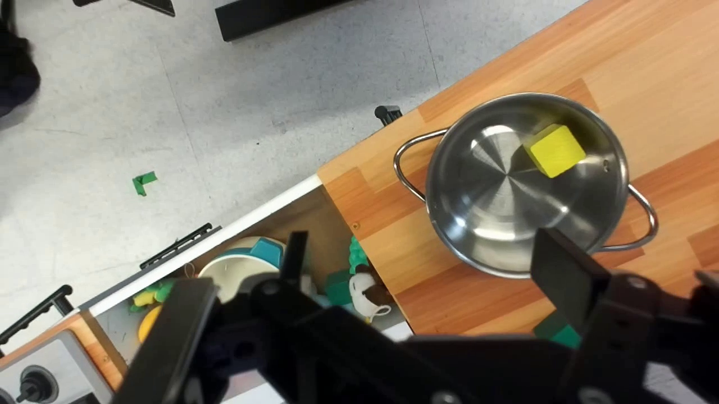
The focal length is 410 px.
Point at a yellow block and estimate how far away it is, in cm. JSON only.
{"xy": [556, 151], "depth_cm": 31.4}
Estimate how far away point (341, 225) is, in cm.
49.7
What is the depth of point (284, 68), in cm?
95.7
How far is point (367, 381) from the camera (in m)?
0.075
